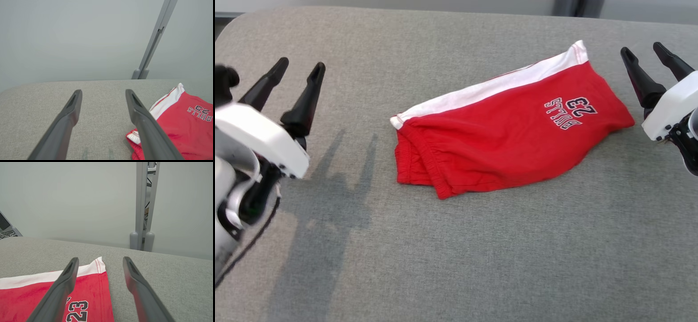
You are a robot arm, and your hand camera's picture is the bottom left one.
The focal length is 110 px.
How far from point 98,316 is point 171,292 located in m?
0.143

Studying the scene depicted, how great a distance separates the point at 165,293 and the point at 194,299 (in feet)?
0.163

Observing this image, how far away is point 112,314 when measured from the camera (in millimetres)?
185

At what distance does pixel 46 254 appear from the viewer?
1.128 ft

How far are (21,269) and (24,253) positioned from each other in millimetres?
87

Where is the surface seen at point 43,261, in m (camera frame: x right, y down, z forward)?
(-0.192, 0.059, 0.320)

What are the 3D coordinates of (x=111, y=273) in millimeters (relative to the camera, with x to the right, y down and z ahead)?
(11, 72, 250)

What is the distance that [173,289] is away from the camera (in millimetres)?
215

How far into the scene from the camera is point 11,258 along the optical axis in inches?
13.85

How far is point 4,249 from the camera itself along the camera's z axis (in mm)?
408

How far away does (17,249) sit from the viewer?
0.395 metres

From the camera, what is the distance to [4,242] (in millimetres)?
469

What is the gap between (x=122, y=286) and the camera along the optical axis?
232 millimetres

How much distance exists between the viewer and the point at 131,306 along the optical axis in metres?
0.202

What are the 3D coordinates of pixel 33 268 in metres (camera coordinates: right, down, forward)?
(-0.213, 0.076, 0.302)
